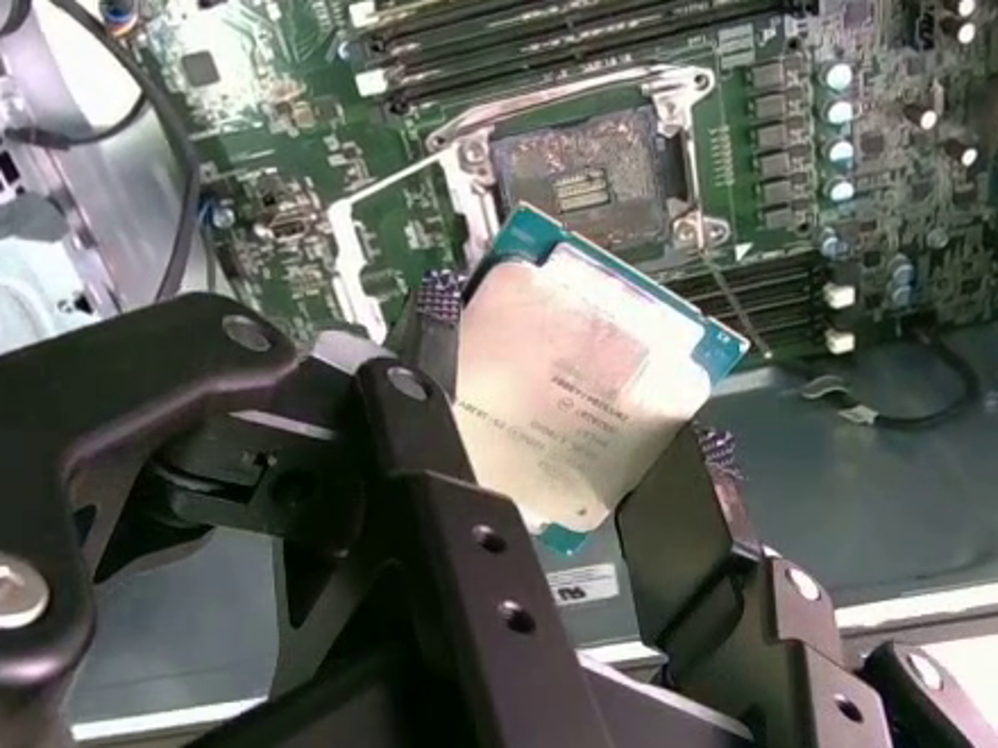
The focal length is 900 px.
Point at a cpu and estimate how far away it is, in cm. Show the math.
Pixel: (597, 400)
Edges: (460, 312), (662, 451)
Apparent size = sqrt((662 - 460)^2 + (451 - 312)^2) = 245 px
True size ≈ 4.2 cm
Distance from the camera = focal length * true size / apparent size = 900 * 4.2 / 245 = 15.4 cm
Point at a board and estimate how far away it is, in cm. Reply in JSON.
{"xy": [897, 89], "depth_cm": 31.0}
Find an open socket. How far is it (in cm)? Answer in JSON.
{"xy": [597, 162], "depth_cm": 32.4}
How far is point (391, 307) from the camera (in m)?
0.36
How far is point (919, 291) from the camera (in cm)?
35.3
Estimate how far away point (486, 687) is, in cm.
7.0
